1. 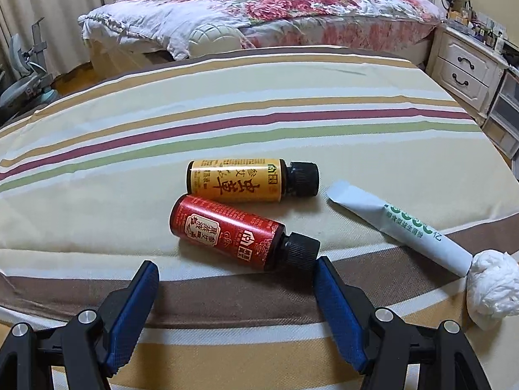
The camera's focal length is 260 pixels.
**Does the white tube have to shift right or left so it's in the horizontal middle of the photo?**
left

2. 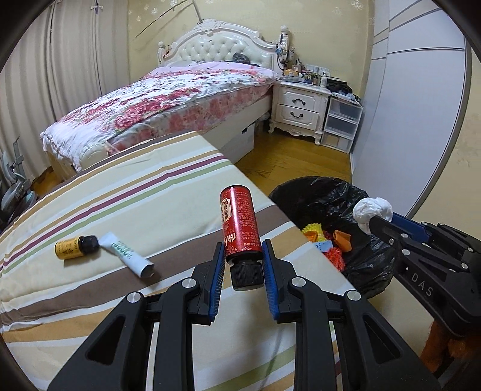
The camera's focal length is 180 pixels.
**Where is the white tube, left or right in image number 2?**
left

